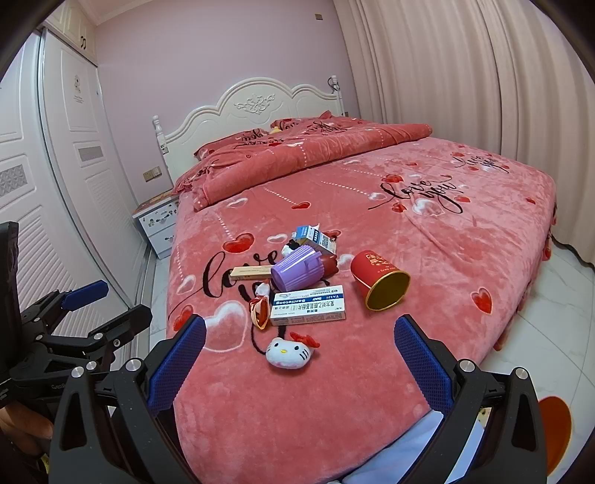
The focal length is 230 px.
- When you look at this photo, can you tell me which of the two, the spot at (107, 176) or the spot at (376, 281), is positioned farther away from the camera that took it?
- The spot at (107, 176) lies farther out.
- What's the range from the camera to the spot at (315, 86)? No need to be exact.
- Maybe 190 cm.
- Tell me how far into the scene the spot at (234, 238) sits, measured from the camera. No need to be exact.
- 61 cm, roughly.
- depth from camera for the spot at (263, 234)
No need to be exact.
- I'd estimate 59 cm.
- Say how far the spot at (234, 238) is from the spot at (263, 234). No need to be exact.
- Close to 8 cm.
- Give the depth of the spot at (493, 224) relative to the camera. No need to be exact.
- Approximately 42 cm.
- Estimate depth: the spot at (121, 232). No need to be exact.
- Close to 122 cm.
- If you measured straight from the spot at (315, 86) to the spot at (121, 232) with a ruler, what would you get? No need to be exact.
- Around 219 cm, point to point.
